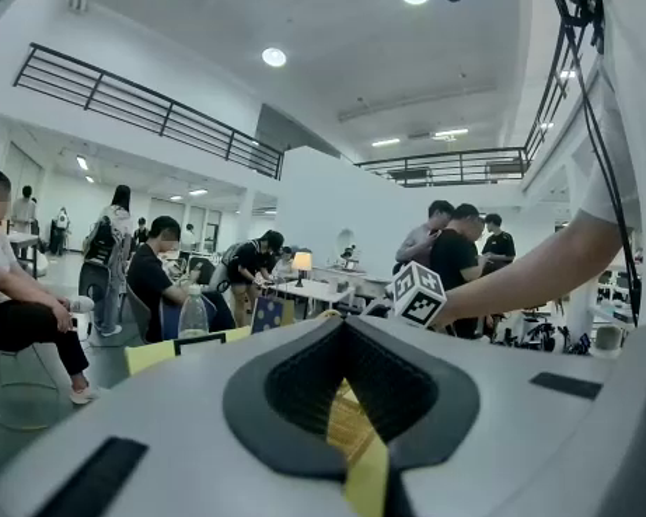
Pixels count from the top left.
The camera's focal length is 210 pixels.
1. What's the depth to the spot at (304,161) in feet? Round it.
15 ft
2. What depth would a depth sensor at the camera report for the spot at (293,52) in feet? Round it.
11 ft
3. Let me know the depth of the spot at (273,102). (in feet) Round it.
15 ft
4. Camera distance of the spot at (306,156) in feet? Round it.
15 ft
